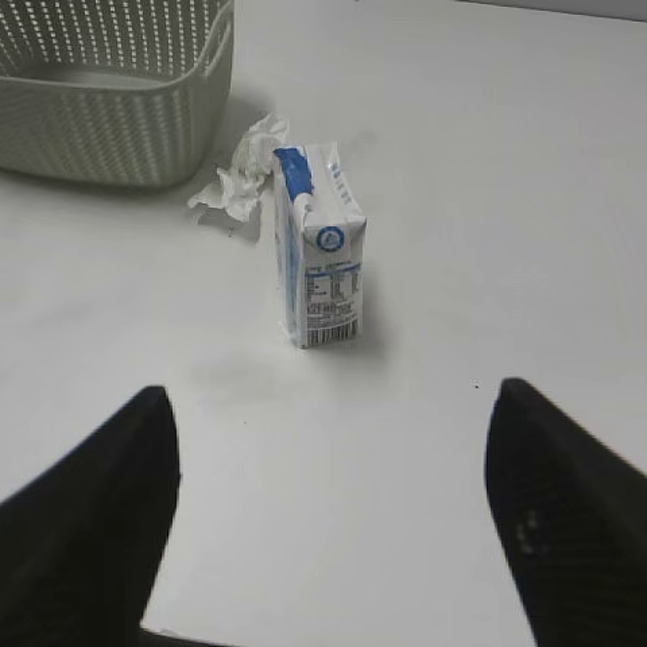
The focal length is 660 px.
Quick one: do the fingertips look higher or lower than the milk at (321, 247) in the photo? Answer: In the photo, the fingertips appear lower than the milk at (321, 247).
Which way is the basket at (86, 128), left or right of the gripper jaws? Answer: I'm going with left.
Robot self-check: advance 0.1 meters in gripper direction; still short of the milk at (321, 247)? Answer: Yes
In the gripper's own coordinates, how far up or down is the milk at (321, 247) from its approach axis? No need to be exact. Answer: It's 0.04 meters down.
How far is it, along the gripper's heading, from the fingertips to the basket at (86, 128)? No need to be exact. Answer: About 0.34 meters along the axis.
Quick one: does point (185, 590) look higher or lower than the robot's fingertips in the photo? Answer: In the photo, point (185, 590) appears lower than the robot's fingertips.
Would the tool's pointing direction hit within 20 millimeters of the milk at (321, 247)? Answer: No
